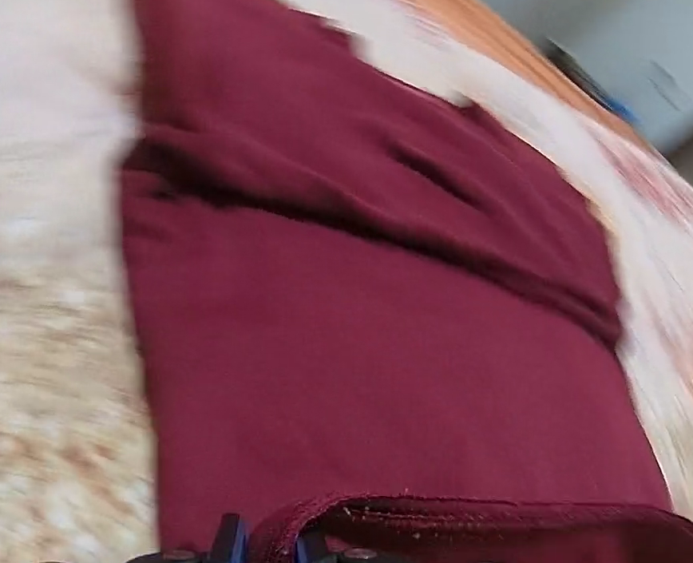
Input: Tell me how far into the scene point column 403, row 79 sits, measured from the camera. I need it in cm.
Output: 45.6 cm
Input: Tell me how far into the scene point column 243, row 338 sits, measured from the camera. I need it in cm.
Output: 21.9 cm
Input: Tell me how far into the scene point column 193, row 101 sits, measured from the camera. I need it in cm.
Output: 25.6 cm
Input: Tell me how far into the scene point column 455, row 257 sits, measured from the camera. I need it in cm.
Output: 35.4 cm
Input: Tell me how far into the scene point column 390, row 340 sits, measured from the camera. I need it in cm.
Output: 27.4 cm
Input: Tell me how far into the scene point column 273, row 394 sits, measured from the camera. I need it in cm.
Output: 21.2 cm
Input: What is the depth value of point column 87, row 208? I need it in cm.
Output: 20.9 cm
